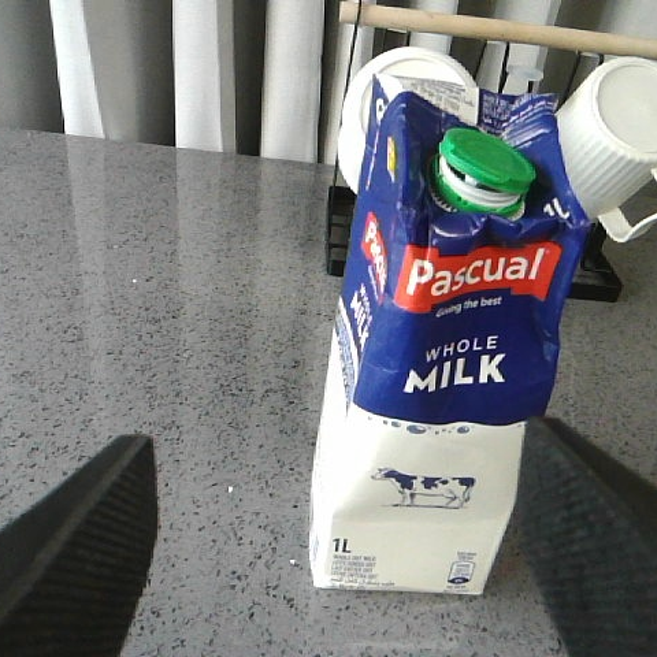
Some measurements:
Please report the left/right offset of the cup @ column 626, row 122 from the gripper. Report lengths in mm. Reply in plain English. It's 172 millimeters right.
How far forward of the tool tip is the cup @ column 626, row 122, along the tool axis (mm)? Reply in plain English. The cup @ column 626, row 122: 331 millimeters.
